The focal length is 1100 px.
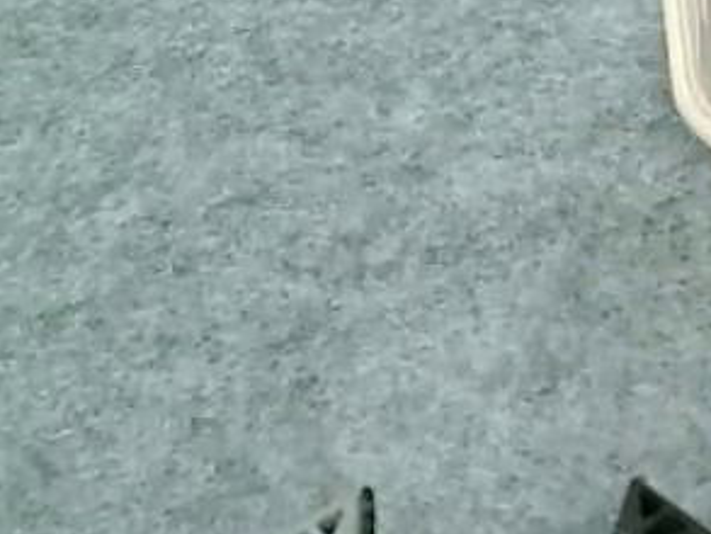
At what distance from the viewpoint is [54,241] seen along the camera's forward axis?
0.723ft

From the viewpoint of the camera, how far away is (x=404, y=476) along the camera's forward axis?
0.19 m

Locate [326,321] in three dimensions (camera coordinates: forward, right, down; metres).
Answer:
(0.206, -0.005, 0.010)

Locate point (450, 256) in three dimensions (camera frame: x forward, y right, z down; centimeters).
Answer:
(20.7, 1.8, -0.2)

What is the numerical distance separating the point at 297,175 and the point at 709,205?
80 millimetres

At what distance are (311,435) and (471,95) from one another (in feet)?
0.26

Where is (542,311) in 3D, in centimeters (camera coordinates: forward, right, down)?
(19.9, 3.4, 0.8)

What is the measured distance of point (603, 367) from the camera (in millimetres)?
191

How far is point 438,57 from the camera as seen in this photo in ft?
0.76

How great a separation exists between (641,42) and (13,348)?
0.14 meters

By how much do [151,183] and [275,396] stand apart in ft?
0.18

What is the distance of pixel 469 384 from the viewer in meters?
0.19

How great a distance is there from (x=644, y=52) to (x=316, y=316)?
8.6 cm

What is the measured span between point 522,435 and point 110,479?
0.235 ft

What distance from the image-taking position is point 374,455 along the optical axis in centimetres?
19.0

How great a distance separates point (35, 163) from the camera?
0.23 metres

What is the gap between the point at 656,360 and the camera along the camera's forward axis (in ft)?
0.62

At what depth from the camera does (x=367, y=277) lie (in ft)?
0.68
